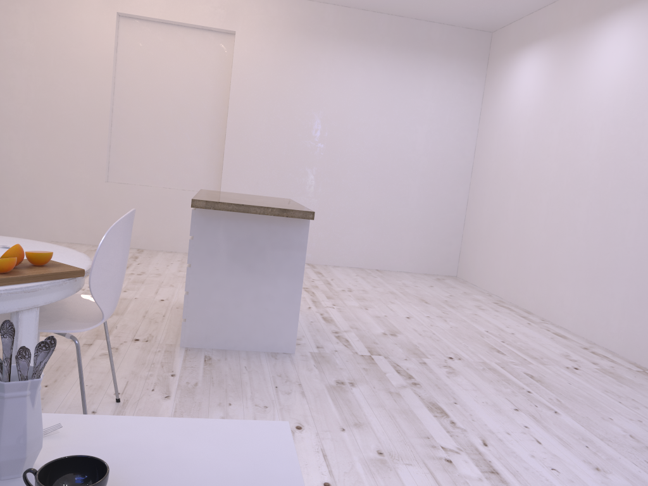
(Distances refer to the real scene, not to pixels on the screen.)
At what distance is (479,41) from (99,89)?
432 cm

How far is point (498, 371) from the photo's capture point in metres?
3.37

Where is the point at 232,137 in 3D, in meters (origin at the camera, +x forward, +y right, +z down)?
(6.24, -1.02, -1.18)

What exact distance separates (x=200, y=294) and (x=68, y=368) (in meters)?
0.77

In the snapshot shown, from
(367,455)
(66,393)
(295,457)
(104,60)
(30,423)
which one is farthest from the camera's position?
(104,60)

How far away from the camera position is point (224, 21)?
6.06 metres

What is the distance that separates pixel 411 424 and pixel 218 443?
178cm

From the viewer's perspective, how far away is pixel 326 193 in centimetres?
651

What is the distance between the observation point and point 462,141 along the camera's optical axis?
6.71 m

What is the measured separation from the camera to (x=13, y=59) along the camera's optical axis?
5759mm

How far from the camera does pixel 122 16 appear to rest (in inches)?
236

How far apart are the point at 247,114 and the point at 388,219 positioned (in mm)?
2026

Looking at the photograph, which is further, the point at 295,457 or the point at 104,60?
the point at 104,60

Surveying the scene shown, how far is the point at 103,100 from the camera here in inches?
235

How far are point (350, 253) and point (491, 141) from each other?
2.06 m

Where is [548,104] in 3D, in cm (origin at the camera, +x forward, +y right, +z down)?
(530, 212, -131)

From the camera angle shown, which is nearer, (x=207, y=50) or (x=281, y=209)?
(x=281, y=209)

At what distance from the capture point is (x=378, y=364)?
128 inches

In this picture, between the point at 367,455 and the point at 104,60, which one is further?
the point at 104,60

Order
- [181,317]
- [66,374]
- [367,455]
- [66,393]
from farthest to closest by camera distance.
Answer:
1. [181,317]
2. [66,374]
3. [66,393]
4. [367,455]

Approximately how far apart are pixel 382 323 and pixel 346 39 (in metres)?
3.59

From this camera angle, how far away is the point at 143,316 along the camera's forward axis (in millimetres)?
3654

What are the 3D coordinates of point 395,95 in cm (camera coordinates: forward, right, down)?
(650, 83, -171)
